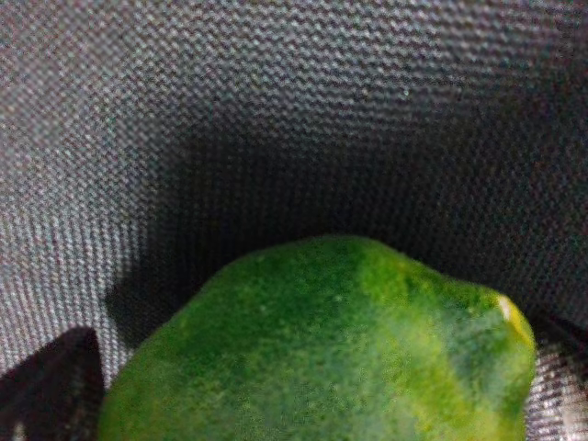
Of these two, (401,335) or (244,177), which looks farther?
(244,177)

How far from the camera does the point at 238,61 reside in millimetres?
94

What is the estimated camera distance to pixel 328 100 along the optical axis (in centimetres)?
9.7

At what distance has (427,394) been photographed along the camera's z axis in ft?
0.242

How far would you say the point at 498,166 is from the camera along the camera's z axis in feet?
0.339

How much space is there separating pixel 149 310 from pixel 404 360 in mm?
71

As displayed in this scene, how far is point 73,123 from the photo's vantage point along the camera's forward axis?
0.332 feet

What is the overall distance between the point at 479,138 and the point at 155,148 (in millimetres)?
58

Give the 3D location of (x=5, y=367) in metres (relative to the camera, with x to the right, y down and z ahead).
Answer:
(-0.072, 0.036, 0.140)

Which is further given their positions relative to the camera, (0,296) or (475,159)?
(0,296)

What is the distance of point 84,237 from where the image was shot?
0.116 meters

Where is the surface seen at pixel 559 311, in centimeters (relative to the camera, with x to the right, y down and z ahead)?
(5.7, 2.0, 12.3)

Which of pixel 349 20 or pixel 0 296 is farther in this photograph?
pixel 0 296

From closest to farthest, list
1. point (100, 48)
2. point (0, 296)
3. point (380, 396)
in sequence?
1. point (380, 396)
2. point (100, 48)
3. point (0, 296)

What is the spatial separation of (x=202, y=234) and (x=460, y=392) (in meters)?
0.060

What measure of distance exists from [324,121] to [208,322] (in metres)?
0.041

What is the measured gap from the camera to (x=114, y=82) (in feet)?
0.317

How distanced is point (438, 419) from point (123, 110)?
0.072 m

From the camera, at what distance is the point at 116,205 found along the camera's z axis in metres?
0.111

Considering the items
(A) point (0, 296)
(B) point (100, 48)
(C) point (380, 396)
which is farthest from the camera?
(A) point (0, 296)

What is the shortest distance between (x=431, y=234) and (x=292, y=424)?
0.055 m

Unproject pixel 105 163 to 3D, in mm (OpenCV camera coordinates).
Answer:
(-36, -11, 106)

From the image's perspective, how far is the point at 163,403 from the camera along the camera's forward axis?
77 mm
